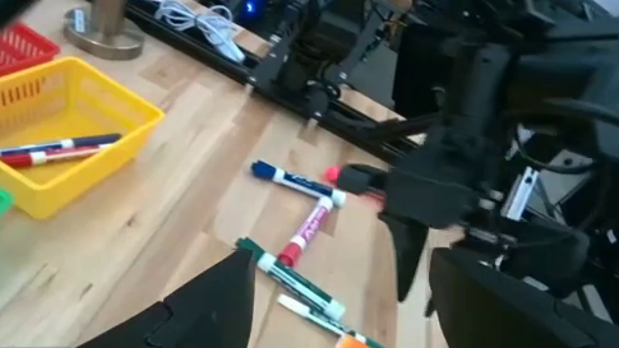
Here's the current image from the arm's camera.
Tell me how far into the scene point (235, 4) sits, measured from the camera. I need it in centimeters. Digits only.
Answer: 190.0
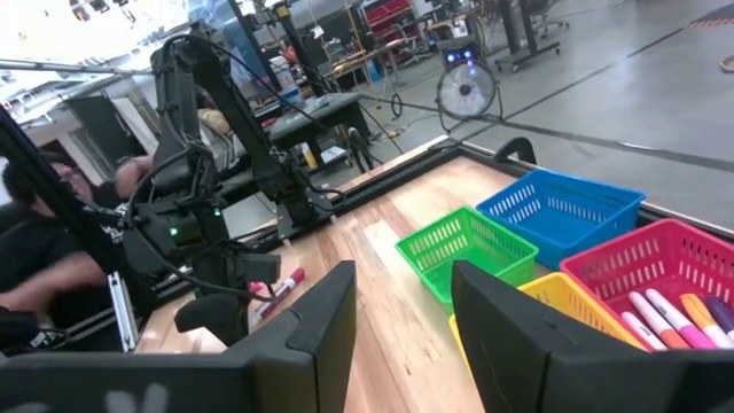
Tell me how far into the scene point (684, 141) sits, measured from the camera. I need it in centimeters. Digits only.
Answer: 200.6
